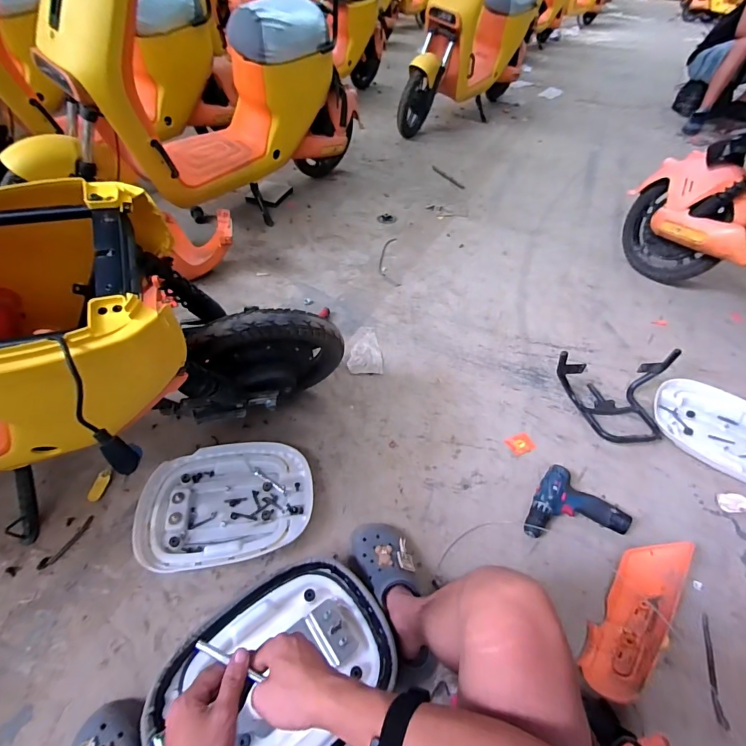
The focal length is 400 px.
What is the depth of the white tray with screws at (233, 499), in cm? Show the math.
Endpoints: (132, 525), (314, 496)
Physical span: about 40.2 cm
Apparent span = sqrt((314 - 132)^2 + (525 - 496)^2) = 184 px
Depth = focal length * physical span / apparent span = 400 * 40.2 / 184 = 87.4 cm
